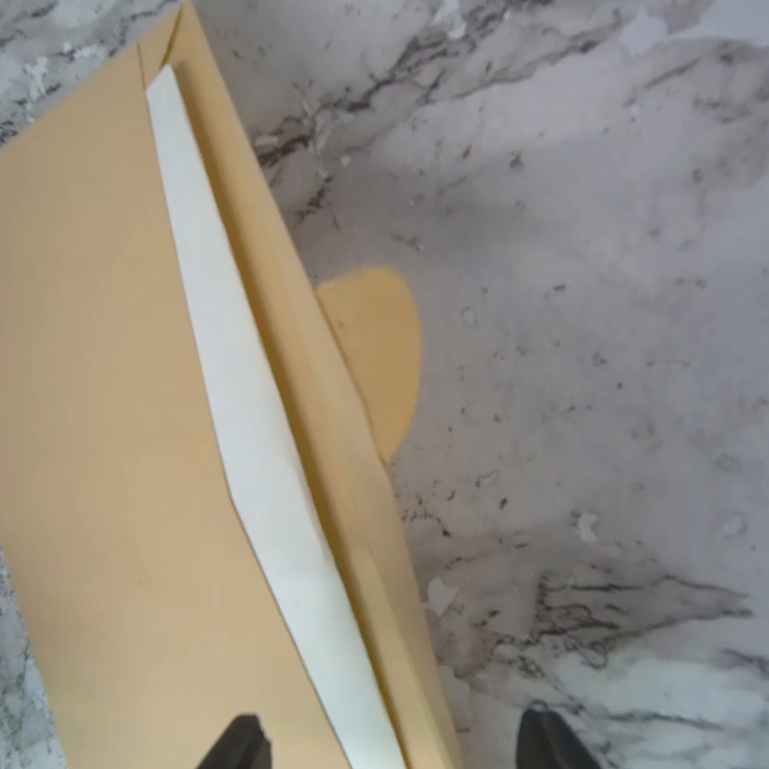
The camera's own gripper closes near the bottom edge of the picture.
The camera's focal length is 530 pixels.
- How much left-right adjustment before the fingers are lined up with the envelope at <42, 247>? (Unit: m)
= 0.092 left
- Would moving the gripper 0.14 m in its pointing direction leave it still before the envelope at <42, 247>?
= No.
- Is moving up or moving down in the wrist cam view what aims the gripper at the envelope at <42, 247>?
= up
